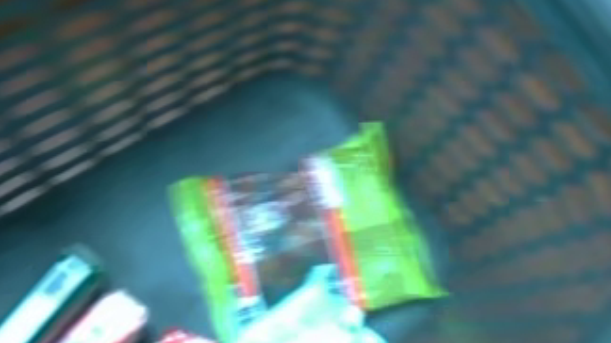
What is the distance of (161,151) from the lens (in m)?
0.475

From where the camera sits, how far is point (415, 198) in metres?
0.482

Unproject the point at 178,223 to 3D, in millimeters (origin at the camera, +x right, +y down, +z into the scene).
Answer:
(-90, 38, 460)

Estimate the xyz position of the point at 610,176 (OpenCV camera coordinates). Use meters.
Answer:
(0.159, 0.002, 0.301)

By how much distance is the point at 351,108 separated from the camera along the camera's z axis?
48.5cm

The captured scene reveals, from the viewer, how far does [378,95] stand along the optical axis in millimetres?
447

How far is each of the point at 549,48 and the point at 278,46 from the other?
0.235 metres

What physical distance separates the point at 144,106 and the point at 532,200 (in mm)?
271

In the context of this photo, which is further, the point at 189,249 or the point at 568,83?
the point at 189,249

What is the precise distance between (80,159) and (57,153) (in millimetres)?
24

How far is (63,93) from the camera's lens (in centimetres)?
37.8

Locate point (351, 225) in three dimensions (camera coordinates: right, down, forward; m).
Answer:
(0.037, 0.041, 0.471)

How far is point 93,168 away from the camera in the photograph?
18.20 inches

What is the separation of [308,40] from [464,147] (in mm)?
148

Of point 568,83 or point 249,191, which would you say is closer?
point 568,83

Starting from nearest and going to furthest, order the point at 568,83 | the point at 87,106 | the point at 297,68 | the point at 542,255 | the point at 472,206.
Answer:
the point at 568,83, the point at 542,255, the point at 87,106, the point at 472,206, the point at 297,68

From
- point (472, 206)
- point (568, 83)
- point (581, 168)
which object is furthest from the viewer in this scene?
point (472, 206)

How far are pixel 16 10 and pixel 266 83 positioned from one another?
0.227m

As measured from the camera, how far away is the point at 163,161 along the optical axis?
0.473 metres

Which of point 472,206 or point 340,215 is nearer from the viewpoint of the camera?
point 472,206

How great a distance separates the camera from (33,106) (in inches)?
14.58

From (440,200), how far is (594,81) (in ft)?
0.644

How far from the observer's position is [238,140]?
19.18 inches
